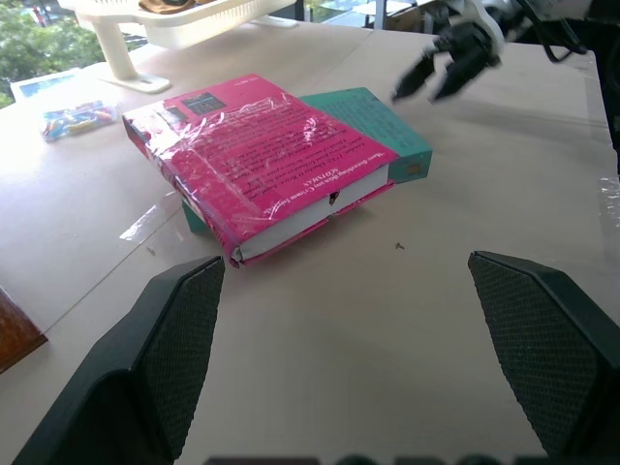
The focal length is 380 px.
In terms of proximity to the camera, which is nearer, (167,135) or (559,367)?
(559,367)

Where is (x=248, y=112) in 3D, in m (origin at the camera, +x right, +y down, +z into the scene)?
(-0.057, -0.109, 0.342)

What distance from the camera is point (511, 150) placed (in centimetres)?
40.5

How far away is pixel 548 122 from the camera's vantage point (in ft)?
1.461

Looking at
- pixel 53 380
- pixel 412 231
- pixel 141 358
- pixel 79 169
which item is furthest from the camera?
pixel 79 169

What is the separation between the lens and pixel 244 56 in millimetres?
615

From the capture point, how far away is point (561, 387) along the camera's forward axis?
2.64 inches

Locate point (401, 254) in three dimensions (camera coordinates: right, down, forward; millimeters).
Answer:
(70, 16, 300)

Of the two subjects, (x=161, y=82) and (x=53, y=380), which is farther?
(x=161, y=82)

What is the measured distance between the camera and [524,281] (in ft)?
0.260

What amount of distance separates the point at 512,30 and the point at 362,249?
277 mm

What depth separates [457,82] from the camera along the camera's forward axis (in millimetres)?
379

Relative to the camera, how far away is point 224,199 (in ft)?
0.856

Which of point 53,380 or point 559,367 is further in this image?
point 53,380

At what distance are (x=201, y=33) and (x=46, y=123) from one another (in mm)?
227

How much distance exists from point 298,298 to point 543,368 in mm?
208

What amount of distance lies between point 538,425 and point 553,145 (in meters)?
0.423

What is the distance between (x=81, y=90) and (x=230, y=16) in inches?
9.25

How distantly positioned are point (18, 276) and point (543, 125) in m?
0.545

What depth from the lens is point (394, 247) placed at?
1.002ft

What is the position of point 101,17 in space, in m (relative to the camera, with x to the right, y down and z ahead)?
(-0.271, -0.278, 0.481)

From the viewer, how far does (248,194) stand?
0.263 meters

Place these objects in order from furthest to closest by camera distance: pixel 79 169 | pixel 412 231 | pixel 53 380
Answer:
pixel 79 169 > pixel 412 231 > pixel 53 380
